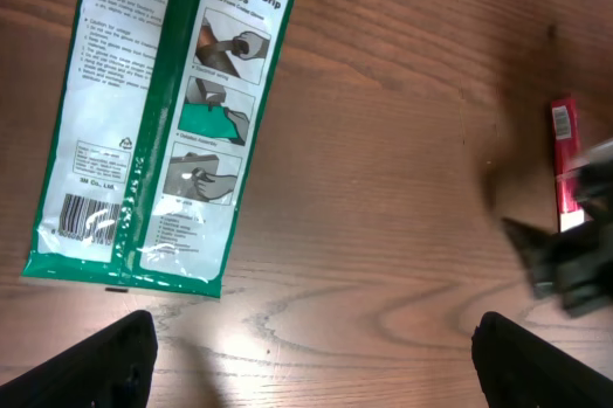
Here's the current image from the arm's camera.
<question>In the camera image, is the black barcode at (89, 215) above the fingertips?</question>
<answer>Yes.</answer>
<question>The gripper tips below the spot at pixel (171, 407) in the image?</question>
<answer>No.</answer>
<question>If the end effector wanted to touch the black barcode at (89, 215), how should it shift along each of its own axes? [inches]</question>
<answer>In the end effector's own frame, reaching the black barcode at (89, 215) takes a move of 6.1 inches left, 2.2 inches down and 6.3 inches forward.</answer>
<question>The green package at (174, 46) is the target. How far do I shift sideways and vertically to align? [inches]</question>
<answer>The sideways and vertical offset from the gripper's axis to the green package is 3.7 inches left and 2.0 inches up.</answer>
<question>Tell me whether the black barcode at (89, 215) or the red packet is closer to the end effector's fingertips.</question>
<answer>Checking the black barcode at (89, 215) against the red packet, the one nearer my gripper is the black barcode.</answer>
